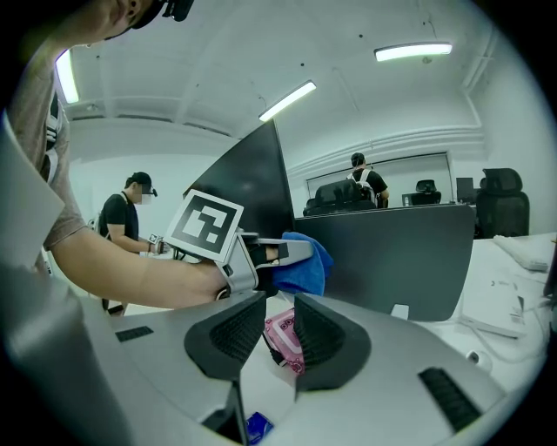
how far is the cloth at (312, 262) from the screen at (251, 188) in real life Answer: about 19.5 cm
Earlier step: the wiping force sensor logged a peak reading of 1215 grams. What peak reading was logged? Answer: The peak reading logged was 1215 grams.
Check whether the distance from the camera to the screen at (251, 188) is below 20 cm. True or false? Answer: false
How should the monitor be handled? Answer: Steady it and touch it gently, without pressing hard on the panel.
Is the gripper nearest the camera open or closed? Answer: It is open, with a gap between its two dark jaws.
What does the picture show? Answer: A person uses a hand-held gripper with a square black-and-white marker to hold a blue cloth by dark monitors, while two other people work in a white room.
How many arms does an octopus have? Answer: An octopus has eight arms.
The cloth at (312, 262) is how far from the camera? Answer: about 20.0 cm
